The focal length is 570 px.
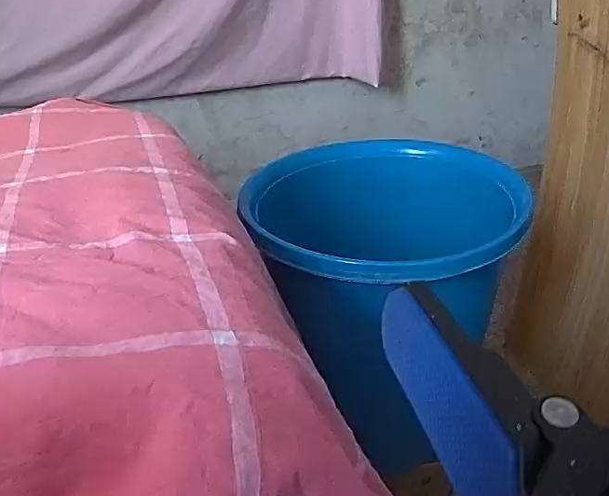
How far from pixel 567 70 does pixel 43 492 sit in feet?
2.722

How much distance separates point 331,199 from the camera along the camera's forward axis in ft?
2.033

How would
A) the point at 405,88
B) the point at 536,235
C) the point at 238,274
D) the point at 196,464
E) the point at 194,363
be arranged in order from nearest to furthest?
the point at 196,464, the point at 194,363, the point at 238,274, the point at 536,235, the point at 405,88

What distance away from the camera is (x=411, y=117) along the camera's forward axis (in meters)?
1.539

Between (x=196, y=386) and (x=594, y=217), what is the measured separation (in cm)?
73.4

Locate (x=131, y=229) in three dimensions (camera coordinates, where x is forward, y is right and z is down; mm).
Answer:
(316, -98, -10)

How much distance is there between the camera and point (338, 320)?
0.434 metres

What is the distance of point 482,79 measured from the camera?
1.563 m

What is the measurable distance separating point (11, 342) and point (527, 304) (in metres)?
0.898

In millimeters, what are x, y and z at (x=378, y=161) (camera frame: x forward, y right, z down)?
(616, 82, -90)

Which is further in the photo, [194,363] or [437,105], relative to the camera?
[437,105]

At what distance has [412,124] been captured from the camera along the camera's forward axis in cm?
155.0

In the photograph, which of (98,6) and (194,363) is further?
(98,6)

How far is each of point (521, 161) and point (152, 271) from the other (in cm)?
168.6

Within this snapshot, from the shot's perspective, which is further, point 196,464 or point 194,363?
point 194,363

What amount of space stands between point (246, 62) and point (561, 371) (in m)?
0.961

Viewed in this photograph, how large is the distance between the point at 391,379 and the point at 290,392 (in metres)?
0.263

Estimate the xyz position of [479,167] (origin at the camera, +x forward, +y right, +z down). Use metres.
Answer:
(0.560, 0.180, -0.072)

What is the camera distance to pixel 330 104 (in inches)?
56.85

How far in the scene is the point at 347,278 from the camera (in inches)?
15.91

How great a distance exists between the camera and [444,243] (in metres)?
0.605

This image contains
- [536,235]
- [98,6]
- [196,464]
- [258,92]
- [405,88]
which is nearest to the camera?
[196,464]

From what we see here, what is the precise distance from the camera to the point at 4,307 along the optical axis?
0.239 metres
